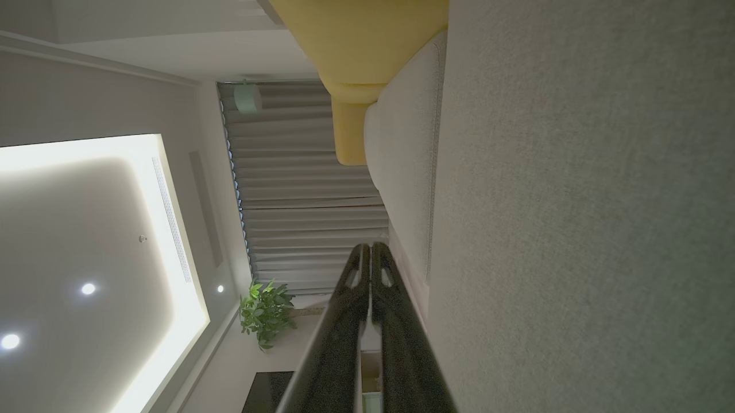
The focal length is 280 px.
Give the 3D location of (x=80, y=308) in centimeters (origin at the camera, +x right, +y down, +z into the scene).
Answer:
(-201.4, 54.6, 189.9)

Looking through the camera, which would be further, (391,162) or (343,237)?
(343,237)

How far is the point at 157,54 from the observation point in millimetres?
1957

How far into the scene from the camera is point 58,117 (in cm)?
174.4

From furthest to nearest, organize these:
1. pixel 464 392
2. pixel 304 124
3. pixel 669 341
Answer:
pixel 304 124
pixel 464 392
pixel 669 341

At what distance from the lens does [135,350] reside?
8.056 feet

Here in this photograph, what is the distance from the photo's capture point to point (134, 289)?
2.452m

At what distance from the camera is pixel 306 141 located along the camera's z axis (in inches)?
144.54

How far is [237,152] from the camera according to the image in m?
3.680

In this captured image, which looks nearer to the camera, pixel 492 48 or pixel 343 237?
pixel 492 48

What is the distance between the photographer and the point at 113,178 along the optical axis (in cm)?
224.3

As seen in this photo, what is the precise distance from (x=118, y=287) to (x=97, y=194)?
769 mm

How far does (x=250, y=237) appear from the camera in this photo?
409.7 centimetres

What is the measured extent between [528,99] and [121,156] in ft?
10.106

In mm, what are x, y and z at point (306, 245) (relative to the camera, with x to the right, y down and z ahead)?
(-900, 230, 4181)

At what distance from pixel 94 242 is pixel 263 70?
210.2 centimetres

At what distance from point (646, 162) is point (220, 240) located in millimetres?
4475

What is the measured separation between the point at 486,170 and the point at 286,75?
3.471 m

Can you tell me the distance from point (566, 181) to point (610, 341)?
0.080m

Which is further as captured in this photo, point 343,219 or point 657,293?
point 343,219

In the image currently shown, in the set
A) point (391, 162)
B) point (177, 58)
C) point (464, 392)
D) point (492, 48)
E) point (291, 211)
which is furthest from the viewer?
point (291, 211)

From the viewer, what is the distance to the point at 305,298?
4349 mm

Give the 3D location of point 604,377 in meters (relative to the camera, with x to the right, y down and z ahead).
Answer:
(0.112, 0.069, 0.129)
